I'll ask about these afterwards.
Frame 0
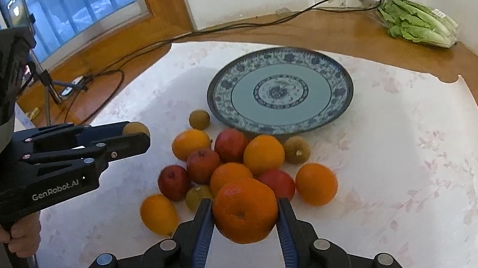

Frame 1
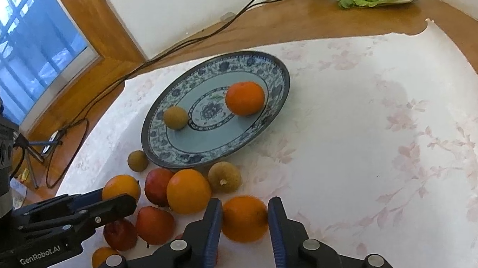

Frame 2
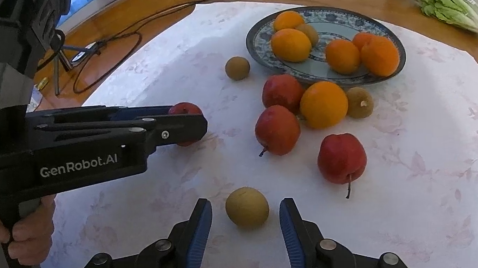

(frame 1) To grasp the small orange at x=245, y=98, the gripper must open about 4 cm.
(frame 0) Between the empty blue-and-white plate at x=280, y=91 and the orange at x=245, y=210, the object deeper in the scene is the empty blue-and-white plate.
